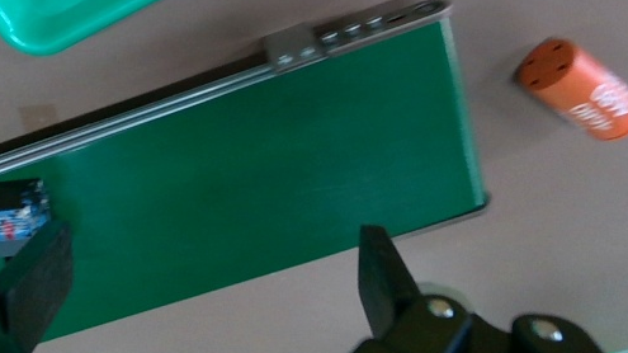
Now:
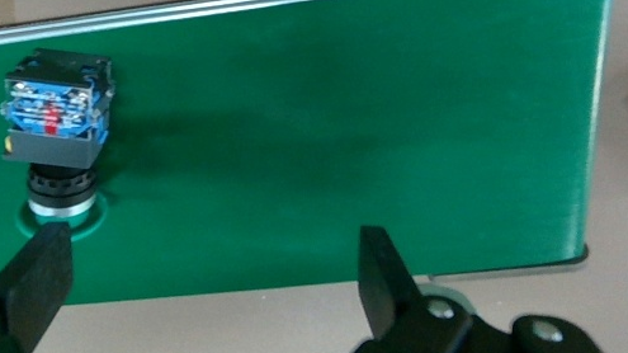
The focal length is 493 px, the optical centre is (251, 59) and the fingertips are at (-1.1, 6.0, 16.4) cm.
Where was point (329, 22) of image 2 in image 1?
[272, 94]
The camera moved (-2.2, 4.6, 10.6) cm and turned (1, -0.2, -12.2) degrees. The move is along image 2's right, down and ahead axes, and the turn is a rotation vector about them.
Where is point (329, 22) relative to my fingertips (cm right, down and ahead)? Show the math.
In image 1: (272, 94)
Lens distortion: small
Without the rotation = (272, 94) rotated by (-1, 0.2, 12.2) degrees = (265, 106)
Disparity in y = 106 − 22 = 84 px
Pixels from centre = 106 − 59 = 47 px
Depth = (focal length × move down − pixels from centre × move ahead) ÷ disparity = (493 × 4.6 − 47 × 10.6) ÷ 84 = (2267.8 − 498.2) ÷ 84 = 1769.6 ÷ 84 = 21.1 cm
Right of the camera = (x − centre x) × depth ÷ focal length = (329 − 251) × 21.1 ÷ 493 = 3.3 cm
Down from the camera = (y − centre y) × depth ÷ focal length = (22 − 59) × 21.1 ÷ 493 = -1.6 cm
From the fingertips = (right, down, depth) − fingertips = (3.3, -1.6, 21.1) − (-1.1, 6.0, 16.4) = (4.4, -7.6, 4.7) cm
Between the fingers? no
